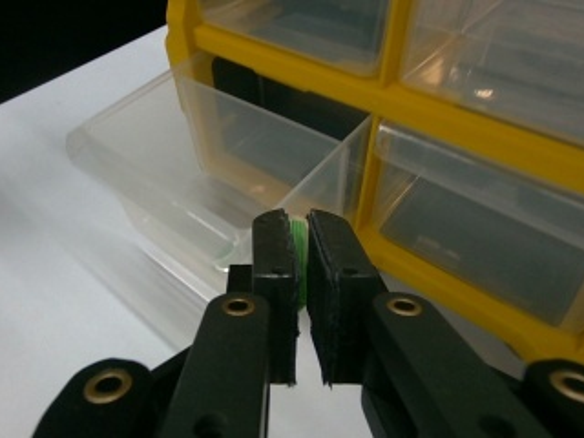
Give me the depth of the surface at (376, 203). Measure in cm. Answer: 22.6 cm.
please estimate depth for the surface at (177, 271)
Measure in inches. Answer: 10.1 in.
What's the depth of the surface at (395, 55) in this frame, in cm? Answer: 16.3 cm.
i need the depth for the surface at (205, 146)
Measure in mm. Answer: 257 mm.
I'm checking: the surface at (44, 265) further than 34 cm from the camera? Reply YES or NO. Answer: NO.
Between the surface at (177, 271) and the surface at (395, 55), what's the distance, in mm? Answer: 180 mm.
